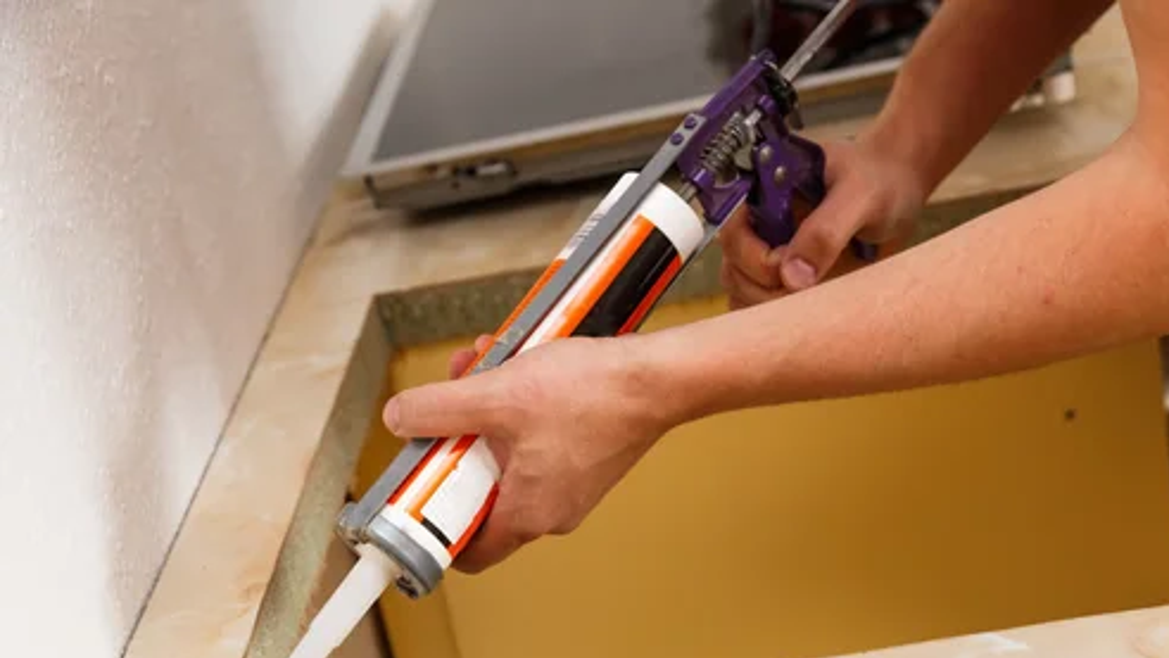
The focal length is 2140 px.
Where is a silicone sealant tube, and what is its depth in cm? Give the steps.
Location: (580, 312)
Endpoints: (409, 568), (675, 193)
Apparent span = √((675 − 409)² + (568 − 193)²) = 460 px
Actual span ≈ 20.1 cm
Depth = focal length × actual span / apparent span = 2140 × 20.1 / 460 = 93.5 cm
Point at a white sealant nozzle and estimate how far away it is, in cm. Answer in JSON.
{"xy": [321, 637], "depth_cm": 89.0}
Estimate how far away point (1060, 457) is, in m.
1.290
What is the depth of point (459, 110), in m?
1.310
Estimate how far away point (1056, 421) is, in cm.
127.9
